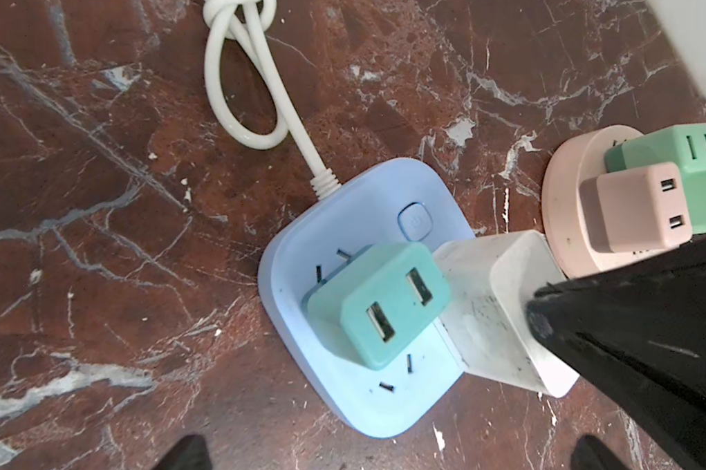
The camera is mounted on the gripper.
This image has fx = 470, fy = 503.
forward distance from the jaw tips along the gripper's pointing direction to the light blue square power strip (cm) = 8.0
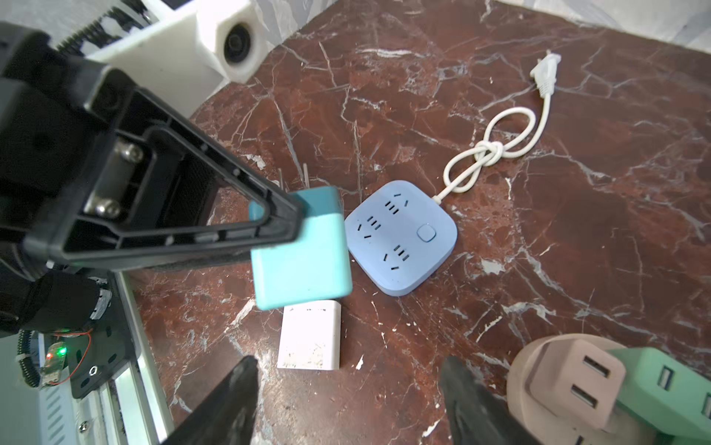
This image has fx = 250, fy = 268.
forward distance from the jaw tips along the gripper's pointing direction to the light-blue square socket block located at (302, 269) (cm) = 2.2
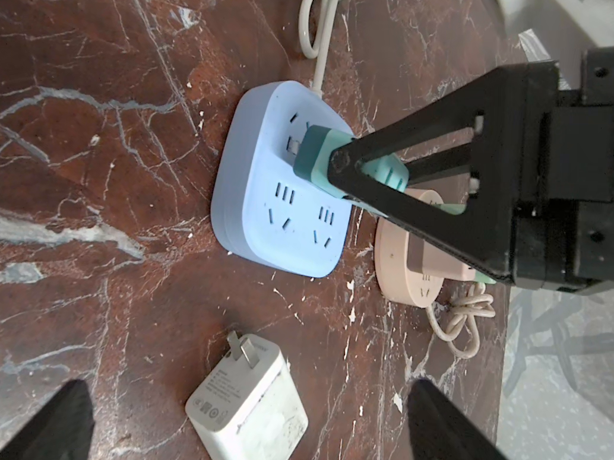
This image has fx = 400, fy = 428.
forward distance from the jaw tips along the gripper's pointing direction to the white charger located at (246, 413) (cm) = 7.0
